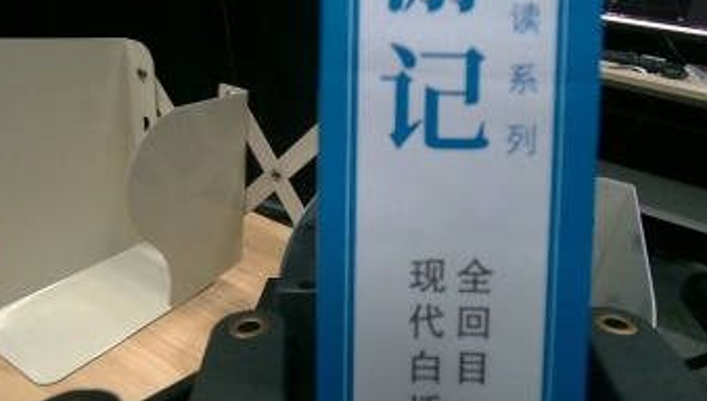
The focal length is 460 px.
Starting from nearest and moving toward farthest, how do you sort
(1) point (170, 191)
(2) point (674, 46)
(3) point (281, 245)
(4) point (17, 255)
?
(1) point (170, 191) < (4) point (17, 255) < (3) point (281, 245) < (2) point (674, 46)

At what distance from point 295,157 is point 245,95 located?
0.178ft

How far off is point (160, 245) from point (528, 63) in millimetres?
275

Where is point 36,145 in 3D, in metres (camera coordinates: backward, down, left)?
(-0.298, -0.036, 0.204)

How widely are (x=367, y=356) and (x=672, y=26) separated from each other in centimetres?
182.0

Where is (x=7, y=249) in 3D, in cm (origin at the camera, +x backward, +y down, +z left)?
(-30.1, 3.2, 22.7)

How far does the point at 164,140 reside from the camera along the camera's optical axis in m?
0.269

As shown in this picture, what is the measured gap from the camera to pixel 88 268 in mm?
357

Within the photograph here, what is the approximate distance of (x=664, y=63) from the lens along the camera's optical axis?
4.301 ft

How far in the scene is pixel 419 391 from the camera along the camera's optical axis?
0.060m

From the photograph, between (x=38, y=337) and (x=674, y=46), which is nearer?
(x=38, y=337)

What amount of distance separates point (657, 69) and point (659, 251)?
0.839 m

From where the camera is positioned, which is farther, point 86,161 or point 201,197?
point 86,161

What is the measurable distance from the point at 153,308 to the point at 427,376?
0.314 metres

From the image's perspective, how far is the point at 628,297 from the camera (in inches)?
6.06

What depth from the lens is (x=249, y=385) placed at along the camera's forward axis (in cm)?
6.3

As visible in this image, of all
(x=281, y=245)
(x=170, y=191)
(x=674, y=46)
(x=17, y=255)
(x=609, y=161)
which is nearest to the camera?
(x=170, y=191)

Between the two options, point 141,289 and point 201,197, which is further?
point 141,289

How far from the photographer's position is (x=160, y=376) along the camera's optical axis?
0.910 feet

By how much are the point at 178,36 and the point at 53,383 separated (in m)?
1.176

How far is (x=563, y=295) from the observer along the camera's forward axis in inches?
2.25

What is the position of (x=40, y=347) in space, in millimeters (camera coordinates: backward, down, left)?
(-284, 92, 195)

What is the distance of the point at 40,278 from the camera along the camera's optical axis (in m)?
0.326
